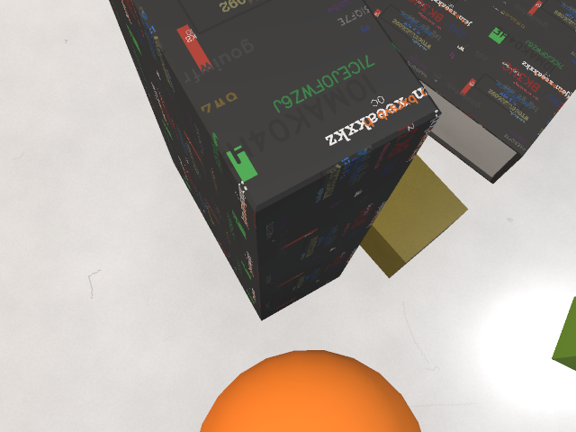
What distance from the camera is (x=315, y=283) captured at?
252 mm

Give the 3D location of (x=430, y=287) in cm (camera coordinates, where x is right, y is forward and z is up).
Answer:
(6.3, 27.6, -3.2)

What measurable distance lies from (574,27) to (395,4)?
0.260 feet

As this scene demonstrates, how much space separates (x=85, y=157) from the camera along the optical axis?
0.287 metres

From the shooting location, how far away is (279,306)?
25.6 cm

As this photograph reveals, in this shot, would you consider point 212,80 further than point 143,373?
No

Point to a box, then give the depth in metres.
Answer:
(280, 127), 0.113 metres

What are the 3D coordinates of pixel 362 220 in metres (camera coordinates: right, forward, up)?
(0.021, 0.176, -0.001)

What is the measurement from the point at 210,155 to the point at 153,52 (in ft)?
0.082

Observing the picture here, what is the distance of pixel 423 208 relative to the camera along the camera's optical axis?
0.821ft

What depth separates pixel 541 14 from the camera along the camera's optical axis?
0.275 meters

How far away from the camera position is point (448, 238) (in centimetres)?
28.3

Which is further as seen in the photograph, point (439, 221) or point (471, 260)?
point (471, 260)

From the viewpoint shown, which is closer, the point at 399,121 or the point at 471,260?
the point at 399,121

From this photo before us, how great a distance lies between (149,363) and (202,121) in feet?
0.574

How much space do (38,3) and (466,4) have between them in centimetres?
20.5

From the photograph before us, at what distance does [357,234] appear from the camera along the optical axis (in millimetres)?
193

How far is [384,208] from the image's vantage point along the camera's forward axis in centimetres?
25.0
